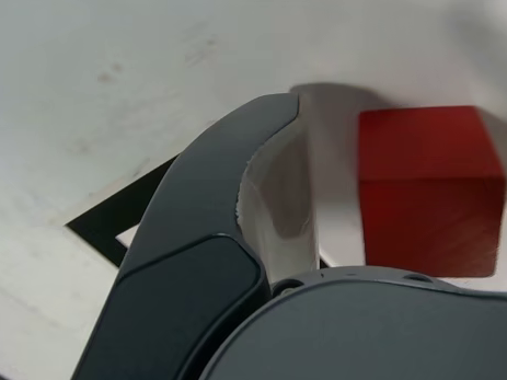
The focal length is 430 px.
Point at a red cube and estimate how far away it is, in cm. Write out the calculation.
Position in the image: (430, 168)
Edges: (359, 194), (505, 190)
Size in pixels = sqrt((505 - 359)^2 + (194 - 190)^2) = 146 px
Real size: about 3.9 cm
Depth = focal length * real size / size in pixels = 430 * 3.9 / 146 = 11.5 cm
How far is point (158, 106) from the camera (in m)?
0.161
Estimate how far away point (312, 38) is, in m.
0.140
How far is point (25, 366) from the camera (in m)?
0.286
